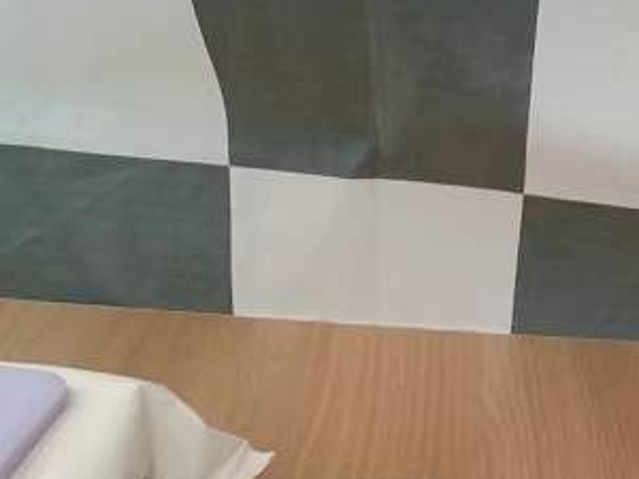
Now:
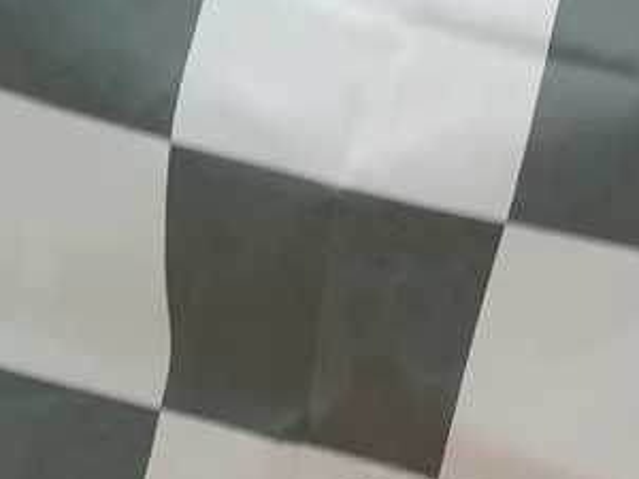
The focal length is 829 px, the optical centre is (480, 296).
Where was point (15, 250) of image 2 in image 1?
[40, 19]
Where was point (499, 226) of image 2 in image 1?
out of view
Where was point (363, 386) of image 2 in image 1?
[428, 101]
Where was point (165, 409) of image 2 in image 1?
[233, 165]
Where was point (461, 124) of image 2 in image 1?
out of view
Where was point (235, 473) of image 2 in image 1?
[317, 218]
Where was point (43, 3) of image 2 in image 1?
out of view
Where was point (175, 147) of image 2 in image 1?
out of view
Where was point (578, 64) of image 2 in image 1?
out of view
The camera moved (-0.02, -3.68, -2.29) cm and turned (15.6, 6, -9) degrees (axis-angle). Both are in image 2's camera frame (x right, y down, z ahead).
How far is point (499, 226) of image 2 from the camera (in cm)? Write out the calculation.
In image 1: out of view, so can't triangulate
Depth ≈ 38.6 cm
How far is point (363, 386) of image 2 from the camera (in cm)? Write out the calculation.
In image 1: (428, 101)
Lens distortion: small
Corrected for the turn = (428, 101) rotated by (-15.6, -6, 9) degrees = (356, 316)
Disparity in y = 316 - 386 = -70 px
Pixels from centre = 316 - 296 = 20 px
Depth = (focal length * move down - pixels from centre * move ahead) / disparity = (829 * (-3.68) - 20 * (-2.29)) / (-70) = (-3050.72 - (-45.8)) / (-70) = -3004.92 / (-70) = 42.9 cm
